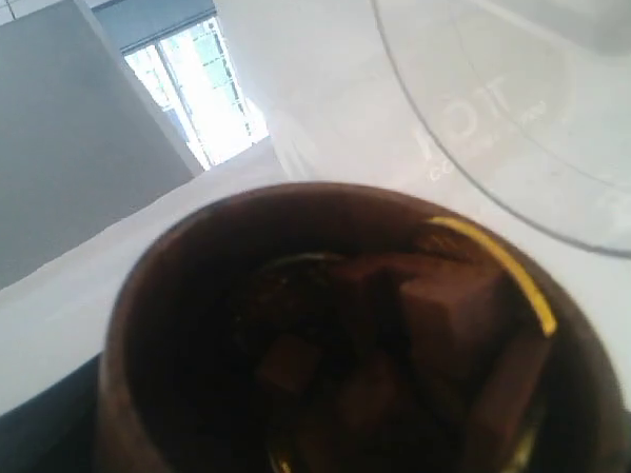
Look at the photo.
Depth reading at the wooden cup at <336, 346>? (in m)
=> 0.104
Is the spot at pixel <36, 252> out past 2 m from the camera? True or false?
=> False.
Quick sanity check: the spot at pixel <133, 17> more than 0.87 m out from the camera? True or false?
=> True.
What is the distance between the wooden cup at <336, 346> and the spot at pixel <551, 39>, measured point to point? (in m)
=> 0.235
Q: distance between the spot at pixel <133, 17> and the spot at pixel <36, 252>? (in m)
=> 1.413
